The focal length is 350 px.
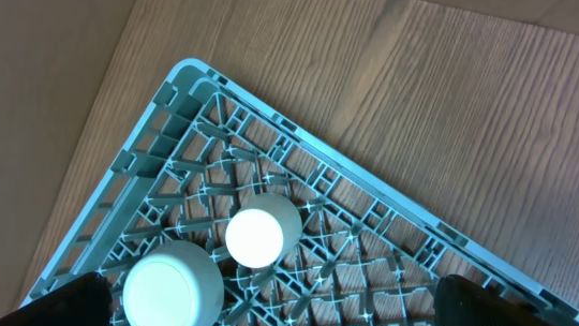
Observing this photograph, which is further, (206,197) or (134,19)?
(134,19)

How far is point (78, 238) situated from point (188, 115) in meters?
0.207

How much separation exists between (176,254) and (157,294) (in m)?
0.047

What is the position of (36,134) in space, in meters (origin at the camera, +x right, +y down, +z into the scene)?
(-0.355, -0.040, 0.468)

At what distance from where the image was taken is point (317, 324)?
0.427 metres

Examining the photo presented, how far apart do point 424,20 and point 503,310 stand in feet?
1.459

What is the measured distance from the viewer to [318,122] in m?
0.460

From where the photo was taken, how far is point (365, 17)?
18.17 inches

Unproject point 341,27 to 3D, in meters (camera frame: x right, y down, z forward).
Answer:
(0.069, -0.180, 0.467)

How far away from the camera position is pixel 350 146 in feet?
1.469

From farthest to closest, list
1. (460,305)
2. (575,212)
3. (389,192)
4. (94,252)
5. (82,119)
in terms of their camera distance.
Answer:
(82,119)
(94,252)
(575,212)
(389,192)
(460,305)

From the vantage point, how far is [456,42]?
17.08 inches

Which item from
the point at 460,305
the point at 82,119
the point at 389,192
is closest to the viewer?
the point at 460,305

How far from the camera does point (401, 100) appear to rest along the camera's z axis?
44.0cm

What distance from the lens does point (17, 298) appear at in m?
0.530

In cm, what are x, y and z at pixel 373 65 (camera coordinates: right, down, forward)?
(10.7, -12.4, 45.2)

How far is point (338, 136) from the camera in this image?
1.483ft

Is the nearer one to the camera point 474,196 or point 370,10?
point 474,196

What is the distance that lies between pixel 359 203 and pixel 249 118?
0.180 meters

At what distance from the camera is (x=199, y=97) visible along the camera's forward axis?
455mm

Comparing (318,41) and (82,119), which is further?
(82,119)

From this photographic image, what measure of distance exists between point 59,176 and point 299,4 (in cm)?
44.8
